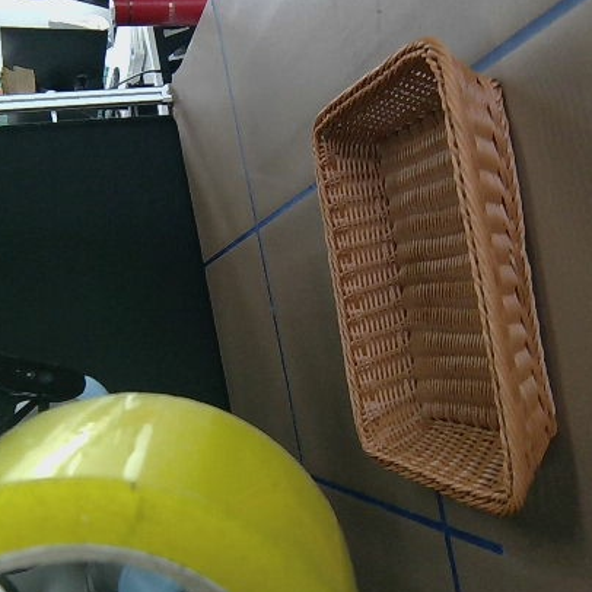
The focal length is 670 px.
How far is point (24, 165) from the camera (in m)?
1.37
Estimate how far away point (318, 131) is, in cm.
65.7
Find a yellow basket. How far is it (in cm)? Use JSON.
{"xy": [449, 387], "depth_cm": 60.5}
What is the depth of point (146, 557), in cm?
10.3
